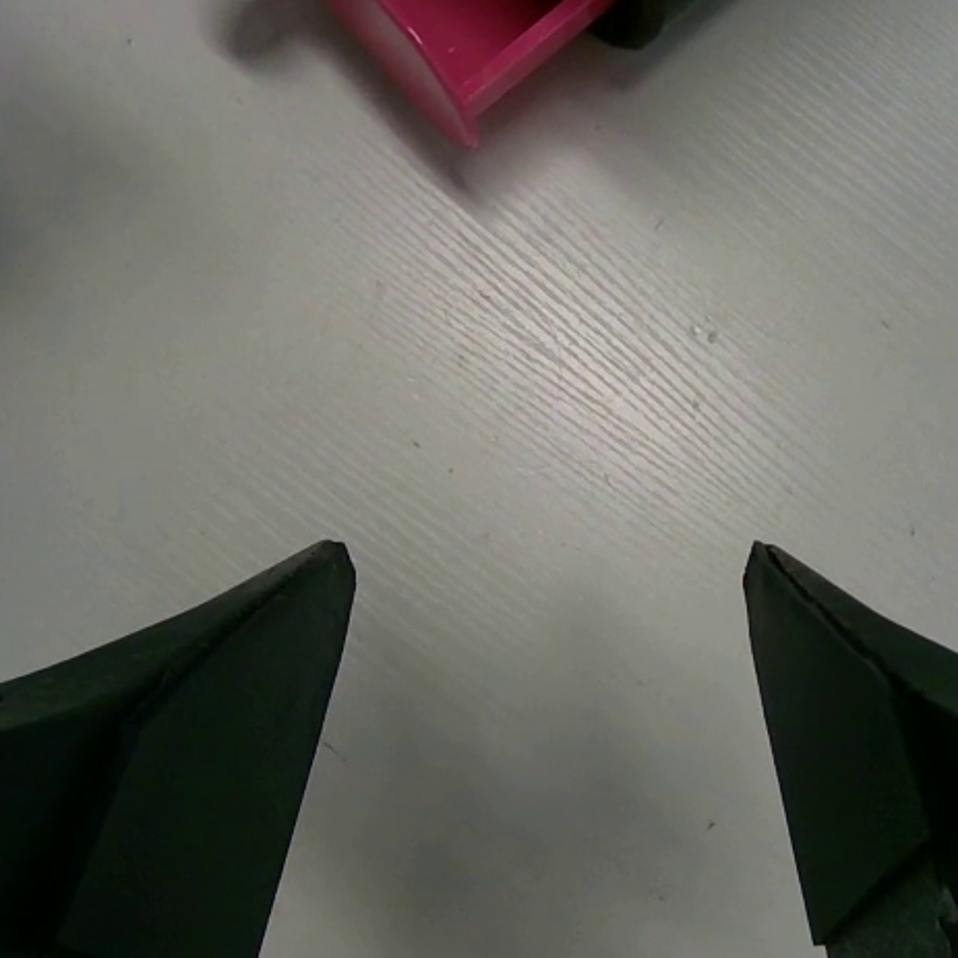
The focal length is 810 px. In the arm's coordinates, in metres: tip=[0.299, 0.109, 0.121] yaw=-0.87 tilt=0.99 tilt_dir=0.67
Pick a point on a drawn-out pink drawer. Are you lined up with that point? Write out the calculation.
Drawn-out pink drawer: pixel (468, 27)
Spot straight below the gripper: (544, 559)
Error right in the image ≈ -0.027 m
Error up in the image ≈ 0.168 m
Image right, in the arm's axes = (cos(yaw), sin(yaw)) = (cos(-0.87), sin(-0.87)) = (0.645, -0.764)
Image up, in the arm's axes = (-sin(yaw), cos(yaw)) = (0.764, 0.645)
Move = error right × image right + error up × image up = -0.027 × (0.645, -0.764) + 0.168 × (0.764, 0.645) = (0.111, 0.129) m
Target = tip + move = (0.299, 0.109) + (0.111, 0.129) = (0.410, 0.238) m
Distance to move = √(0.111² + 0.129²) = 0.170 m
Lined up (within 0.02 m)? 0.170 ≥ 0.02, so no
